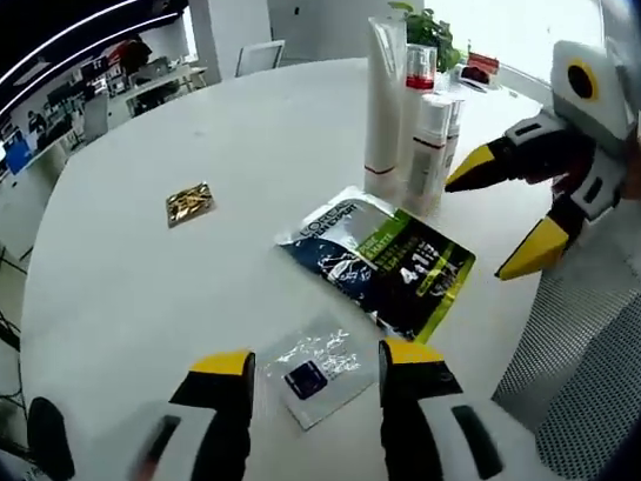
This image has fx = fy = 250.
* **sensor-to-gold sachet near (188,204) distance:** 28.3 cm
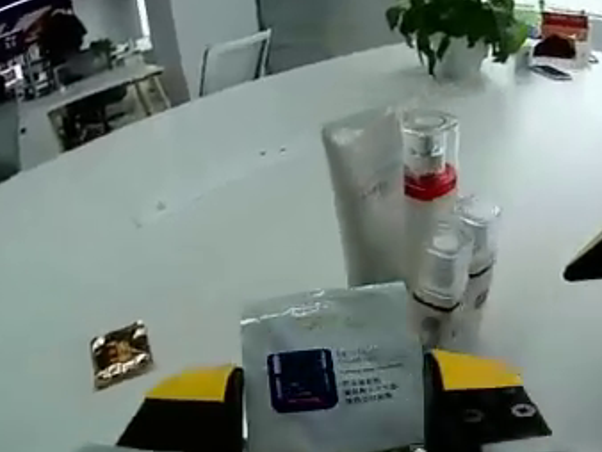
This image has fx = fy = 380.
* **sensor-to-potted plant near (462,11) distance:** 75.4 cm
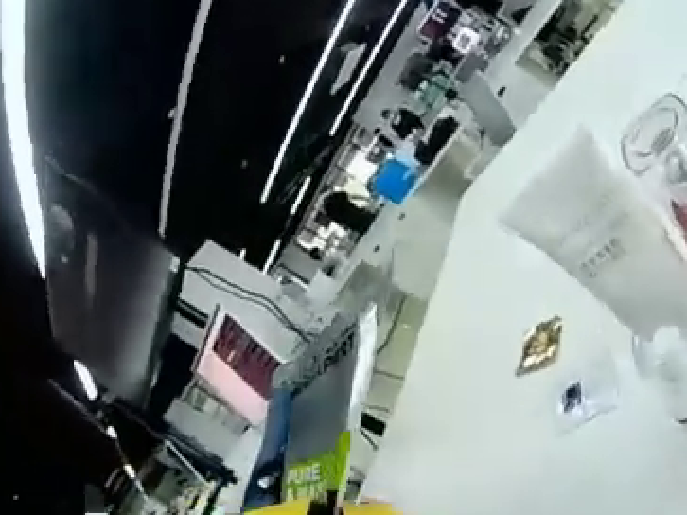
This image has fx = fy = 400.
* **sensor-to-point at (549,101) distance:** 88.1 cm
